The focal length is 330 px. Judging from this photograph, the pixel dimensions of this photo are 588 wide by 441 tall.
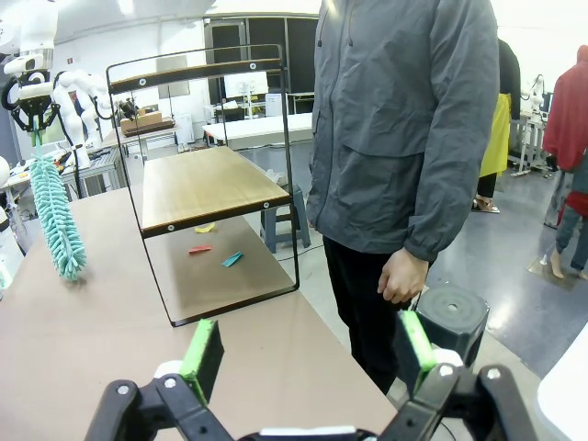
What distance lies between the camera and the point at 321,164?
0.740 metres

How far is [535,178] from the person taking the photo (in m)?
3.379

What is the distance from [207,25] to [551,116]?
19.398ft

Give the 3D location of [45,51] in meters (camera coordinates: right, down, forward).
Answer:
(-0.544, -0.386, 0.494)

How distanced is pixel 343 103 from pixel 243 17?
643.4cm

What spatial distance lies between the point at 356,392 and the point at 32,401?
43.4 cm

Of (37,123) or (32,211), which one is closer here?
(37,123)

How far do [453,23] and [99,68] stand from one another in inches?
239.44

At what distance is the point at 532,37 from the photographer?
358.5 centimetres

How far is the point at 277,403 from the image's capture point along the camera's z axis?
1.099ft

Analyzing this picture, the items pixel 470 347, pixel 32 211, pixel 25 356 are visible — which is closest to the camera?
pixel 25 356

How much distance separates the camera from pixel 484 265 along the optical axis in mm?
1906

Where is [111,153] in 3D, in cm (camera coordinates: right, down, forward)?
(-148.8, -61.0, 235.0)

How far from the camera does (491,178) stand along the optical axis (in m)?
2.612

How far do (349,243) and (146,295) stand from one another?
41.3 cm

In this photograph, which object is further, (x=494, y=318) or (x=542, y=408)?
(x=494, y=318)

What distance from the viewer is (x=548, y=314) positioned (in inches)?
55.27

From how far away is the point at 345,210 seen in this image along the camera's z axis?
66.9 centimetres

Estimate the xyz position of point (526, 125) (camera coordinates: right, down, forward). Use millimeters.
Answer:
(2924, -1309, 3305)

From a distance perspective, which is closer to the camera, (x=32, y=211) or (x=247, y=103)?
(x=32, y=211)

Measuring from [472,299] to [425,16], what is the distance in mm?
1010

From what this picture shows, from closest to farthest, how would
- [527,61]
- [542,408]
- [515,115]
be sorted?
[542,408] → [515,115] → [527,61]

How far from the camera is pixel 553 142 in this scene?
1.466 m
